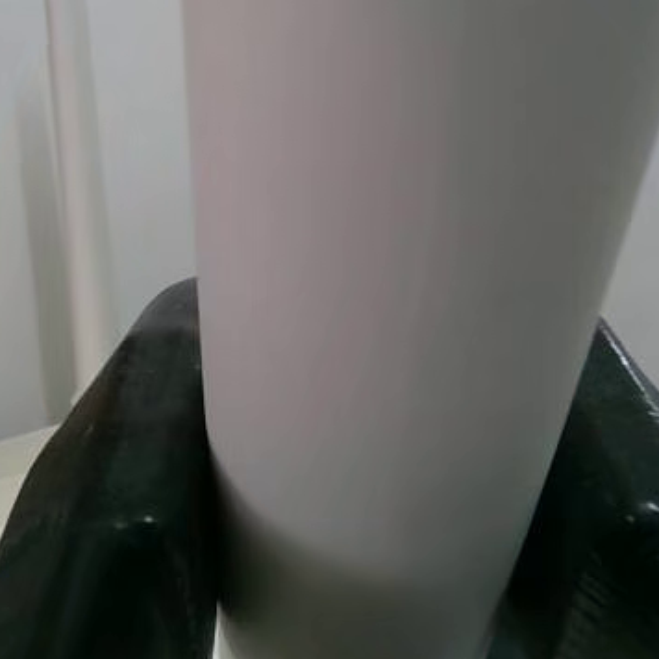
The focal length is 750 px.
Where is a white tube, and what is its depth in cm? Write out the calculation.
Pixel: (73, 76)
Edges: (55, 148), (99, 144)
Size in pixels = sqrt((99 - 55)^2 + (148 - 144)^2) = 44 px
Physical size: about 2.8 cm
Depth = focal length * physical size / size in pixels = 750 * 2.8 / 44 = 47.7 cm
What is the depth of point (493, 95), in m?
0.051
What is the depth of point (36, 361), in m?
0.606
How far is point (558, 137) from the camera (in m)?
0.054
